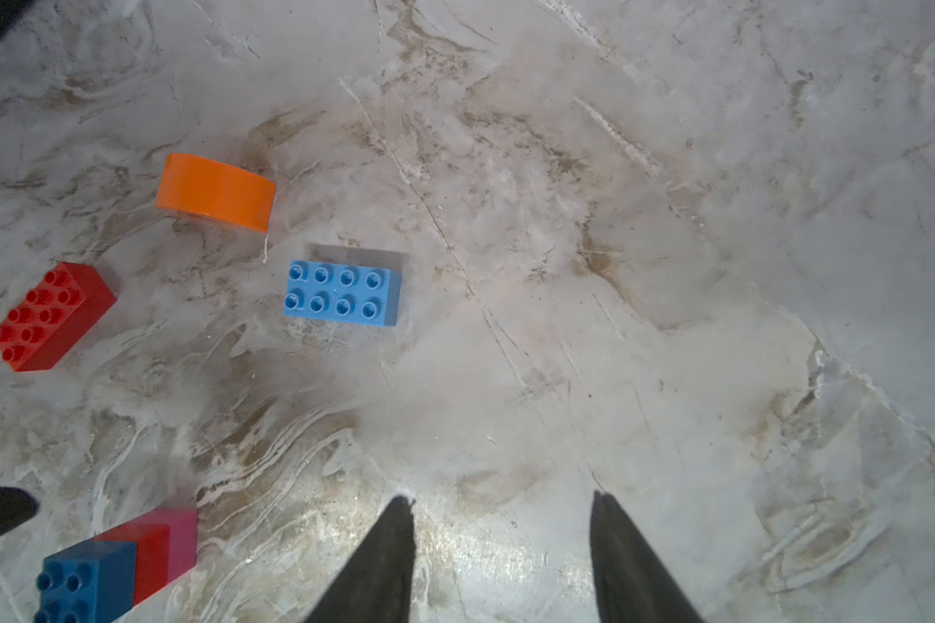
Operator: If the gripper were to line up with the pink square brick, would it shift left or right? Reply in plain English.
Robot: Easy: left.
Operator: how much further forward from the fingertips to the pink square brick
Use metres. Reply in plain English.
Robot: 0.10 m ahead.
